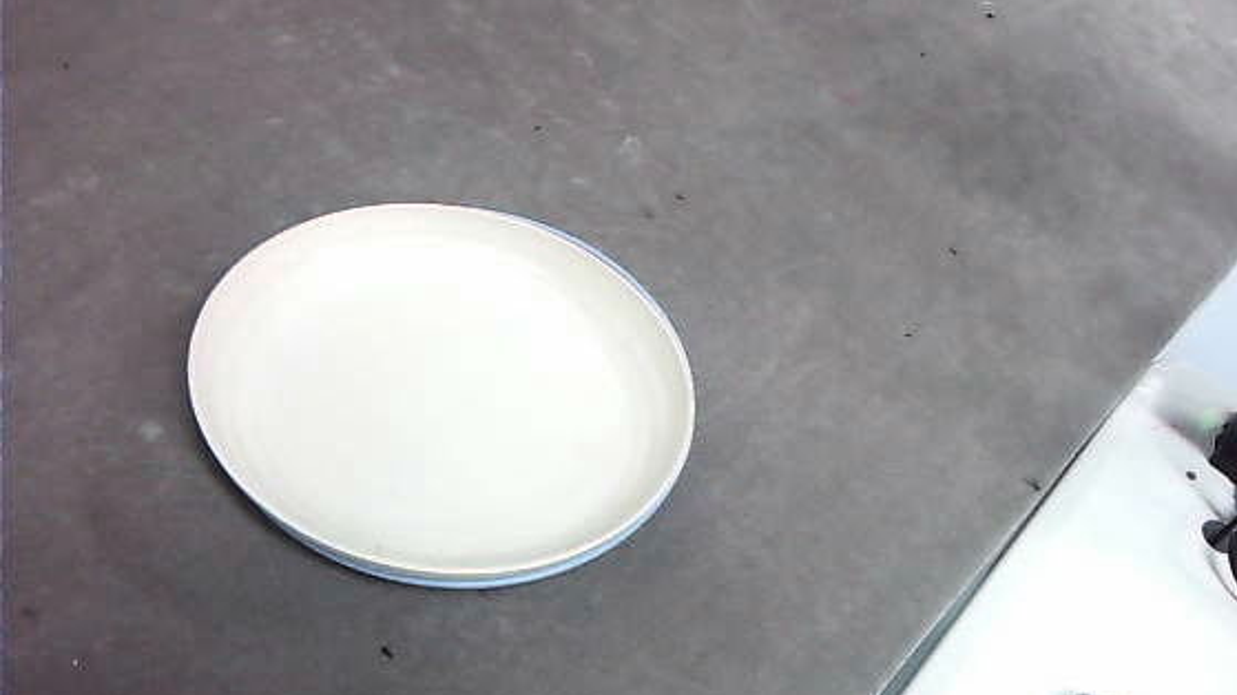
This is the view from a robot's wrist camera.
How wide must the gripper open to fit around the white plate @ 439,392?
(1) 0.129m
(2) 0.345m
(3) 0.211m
3
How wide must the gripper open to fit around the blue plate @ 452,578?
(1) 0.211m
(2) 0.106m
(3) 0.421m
1
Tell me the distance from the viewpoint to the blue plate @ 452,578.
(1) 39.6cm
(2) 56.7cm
1
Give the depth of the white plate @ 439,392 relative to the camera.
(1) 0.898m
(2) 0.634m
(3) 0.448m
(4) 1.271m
3
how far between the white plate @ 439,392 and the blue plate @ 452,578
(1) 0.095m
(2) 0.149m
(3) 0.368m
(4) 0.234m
1
